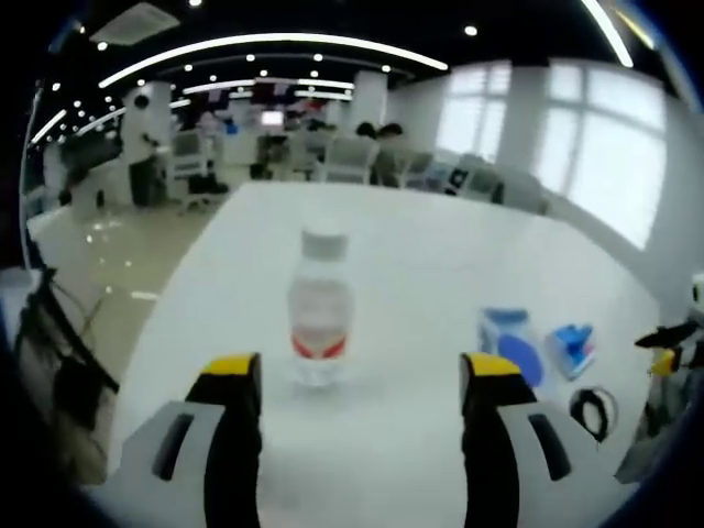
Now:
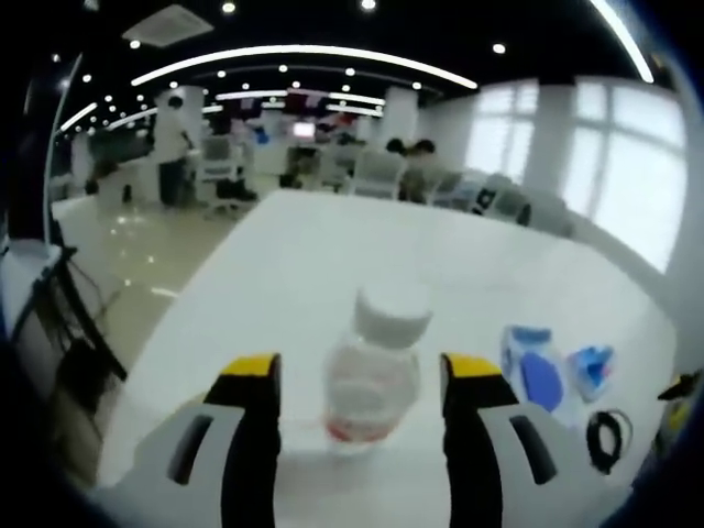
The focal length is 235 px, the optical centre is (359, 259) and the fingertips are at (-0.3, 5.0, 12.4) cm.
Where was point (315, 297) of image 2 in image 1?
[292, 290]
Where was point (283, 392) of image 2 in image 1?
[263, 389]
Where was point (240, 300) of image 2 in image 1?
[218, 299]
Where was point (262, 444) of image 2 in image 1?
[243, 441]
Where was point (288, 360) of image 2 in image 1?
[268, 356]
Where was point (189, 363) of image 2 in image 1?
[175, 366]
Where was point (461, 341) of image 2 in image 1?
[437, 325]
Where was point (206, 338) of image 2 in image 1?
[189, 339]
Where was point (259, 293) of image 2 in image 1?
[236, 290]
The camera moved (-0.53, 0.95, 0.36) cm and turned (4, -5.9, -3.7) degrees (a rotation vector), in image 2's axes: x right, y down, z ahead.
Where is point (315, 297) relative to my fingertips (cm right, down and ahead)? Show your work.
In image 1: (292, 290)
Lens distortion: small
Corrected for the turn = (292, 290) rotated by (-4, 5.9, 3.7) degrees = (315, 302)
Disparity in y = 302 - 297 = 5 px, too small to triangulate
Estimated depth ~ 35.1 cm
Right of the camera ~ -6.8 cm
Down from the camera ~ 5.8 cm
From the fingertips = (right, down, depth) - fingertips = (-6.8, 5.8, 35.1) - (-0.3, 5.0, 12.4) = (-6.5, 0.8, 22.7) cm
Would closing now pinch that exact spot? no
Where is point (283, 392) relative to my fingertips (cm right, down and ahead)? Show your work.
In image 1: (263, 389)
Lens distortion: too large to triangulate
Estimated depth ~ 20.5 cm
Right of the camera ~ -7.9 cm
Down from the camera ~ 13.7 cm
From the fingertips = (right, down, depth) - fingertips = (-7.9, 13.7, 20.5) - (-0.3, 5.0, 12.4) = (-7.6, 8.7, 8.1) cm
Would closing now pinch that exact spot? no
